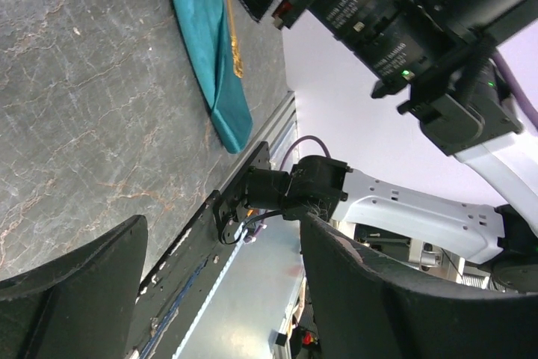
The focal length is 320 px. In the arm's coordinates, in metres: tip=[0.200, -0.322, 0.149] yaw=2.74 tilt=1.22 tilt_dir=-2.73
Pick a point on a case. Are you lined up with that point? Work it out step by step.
Case: at (218, 75)
Spot straight below the gripper: (36, 196)
Error right in the image ≈ 0.219 m
Error up in the image ≈ 0.111 m
Image right, in the arm's axes = (cos(yaw), sin(yaw)) = (cos(2.74), sin(2.74)) = (-0.920, 0.391)
Image up, in the arm's axes = (-sin(yaw), cos(yaw)) = (-0.391, -0.920)
Move = error right × image right + error up × image up = 0.219 × (-0.920, 0.391) + 0.111 × (-0.391, -0.920) = (-0.245, -0.016) m
Goal = tip + move = (0.200, -0.322) + (-0.245, -0.016) = (-0.045, -0.338) m
Distance to move = √((-0.245)² + (-0.016)²) = 0.246 m
Lined up (within 0.02 m)? 0.246 ≥ 0.02, so no
